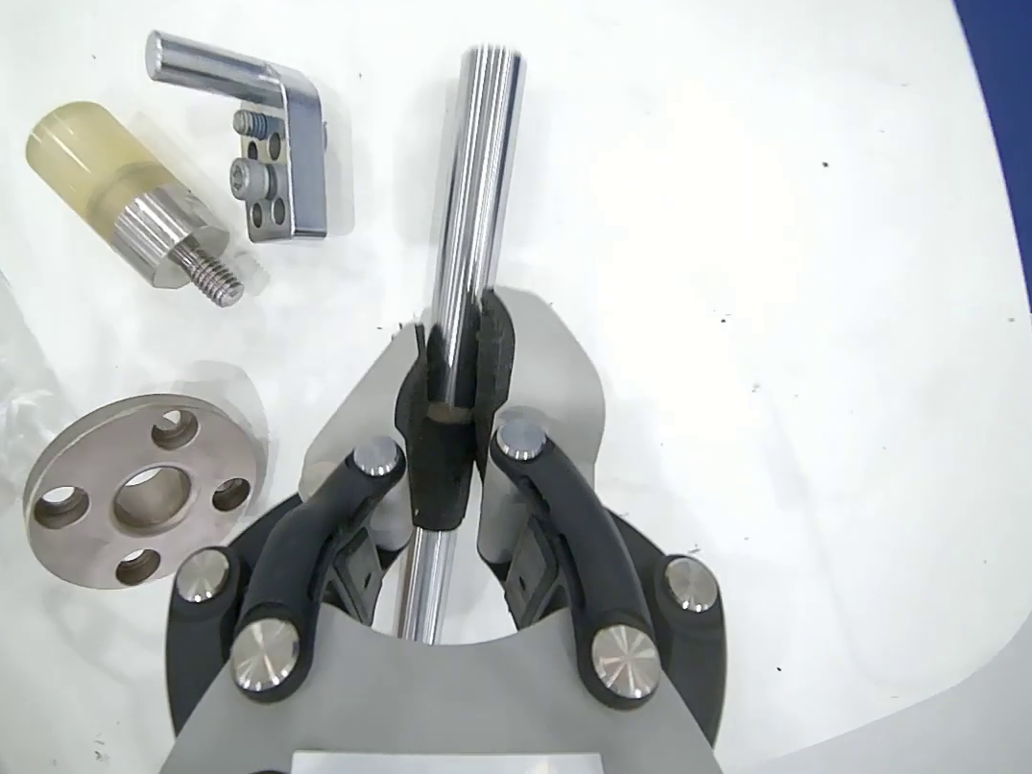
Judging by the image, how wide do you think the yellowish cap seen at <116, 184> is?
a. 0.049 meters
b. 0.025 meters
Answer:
b. 0.025 meters
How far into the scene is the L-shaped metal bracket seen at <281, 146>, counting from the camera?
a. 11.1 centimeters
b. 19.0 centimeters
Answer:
a. 11.1 centimeters
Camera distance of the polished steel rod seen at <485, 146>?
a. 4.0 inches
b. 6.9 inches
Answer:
a. 4.0 inches
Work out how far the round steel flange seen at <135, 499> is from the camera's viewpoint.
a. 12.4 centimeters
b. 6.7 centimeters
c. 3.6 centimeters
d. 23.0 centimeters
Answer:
a. 12.4 centimeters
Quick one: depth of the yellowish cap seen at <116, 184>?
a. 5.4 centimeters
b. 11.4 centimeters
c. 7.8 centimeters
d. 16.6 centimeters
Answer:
b. 11.4 centimeters
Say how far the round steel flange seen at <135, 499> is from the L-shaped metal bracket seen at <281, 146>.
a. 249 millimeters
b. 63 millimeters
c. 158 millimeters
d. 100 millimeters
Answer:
d. 100 millimeters
